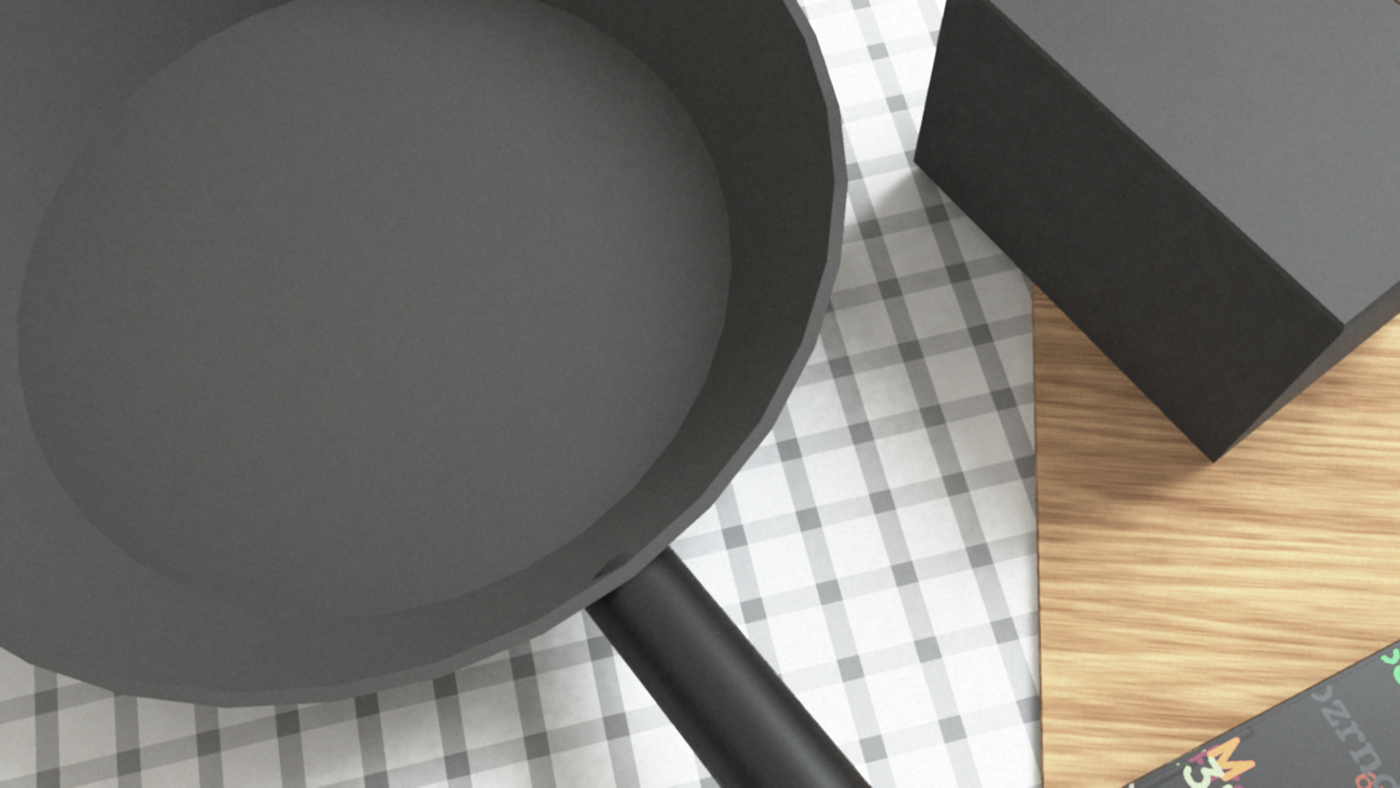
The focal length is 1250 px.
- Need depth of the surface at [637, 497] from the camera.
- 28.8 centimeters.
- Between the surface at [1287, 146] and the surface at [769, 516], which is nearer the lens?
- The surface at [1287, 146].
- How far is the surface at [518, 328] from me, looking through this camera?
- 31.6 centimeters.
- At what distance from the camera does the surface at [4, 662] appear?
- 29.3 centimeters.
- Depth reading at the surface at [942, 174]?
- 32.2 centimeters.
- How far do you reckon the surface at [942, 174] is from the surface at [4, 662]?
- 25.6 centimeters.
